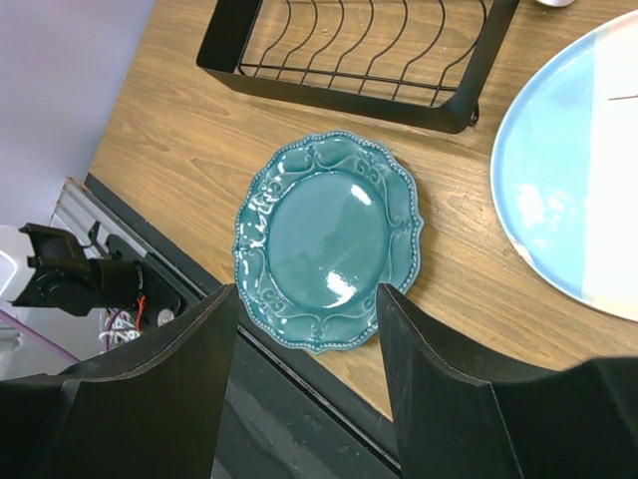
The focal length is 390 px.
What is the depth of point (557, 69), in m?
0.28
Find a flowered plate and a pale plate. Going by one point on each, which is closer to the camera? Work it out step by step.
Flowered plate: at (331, 224), depth ≈ 37.1 cm
Pale plate: at (565, 150), depth ≈ 27.6 cm
Compare the depths: 27.6 < 37.1
Closer: pale plate
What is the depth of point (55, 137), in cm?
62.9
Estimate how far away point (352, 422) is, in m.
0.34
